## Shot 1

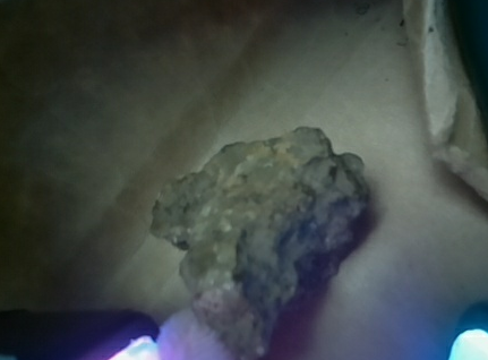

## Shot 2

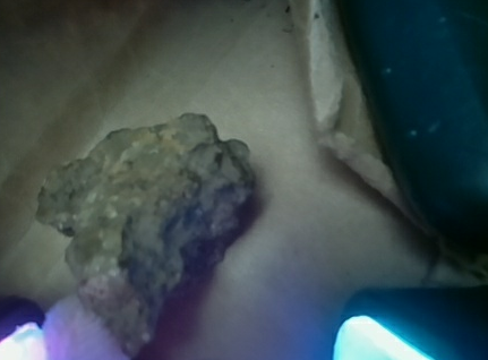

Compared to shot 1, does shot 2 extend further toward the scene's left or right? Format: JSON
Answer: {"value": "right"}
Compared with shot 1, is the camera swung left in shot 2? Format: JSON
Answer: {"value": "no"}
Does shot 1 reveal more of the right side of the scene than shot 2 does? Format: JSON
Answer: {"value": "no"}
